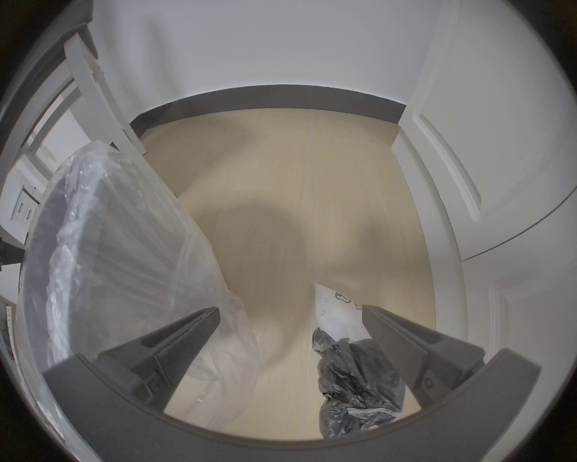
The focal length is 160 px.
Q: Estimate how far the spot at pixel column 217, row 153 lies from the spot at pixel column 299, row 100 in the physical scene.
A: approximately 0.370 meters
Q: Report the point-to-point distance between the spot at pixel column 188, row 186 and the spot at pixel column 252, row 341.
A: approximately 0.370 meters
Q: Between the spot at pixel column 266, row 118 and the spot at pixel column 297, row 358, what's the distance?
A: approximately 0.663 meters
